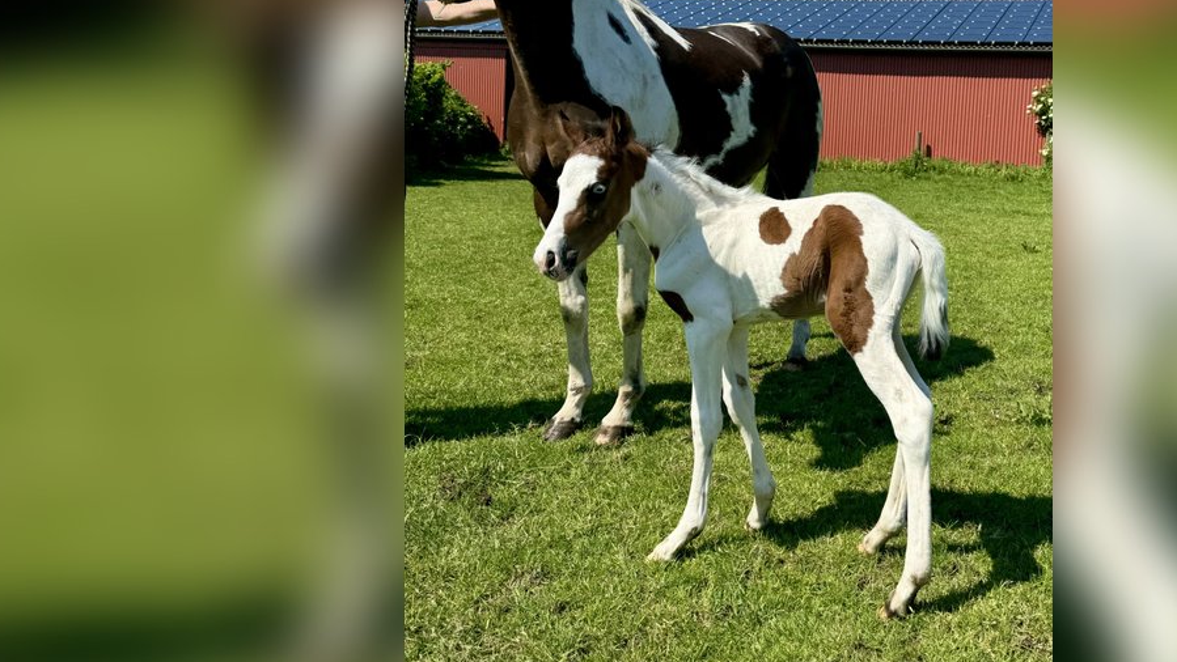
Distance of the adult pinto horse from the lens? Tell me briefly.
The camera sees the adult pinto horse at a depth of 3.38 m.

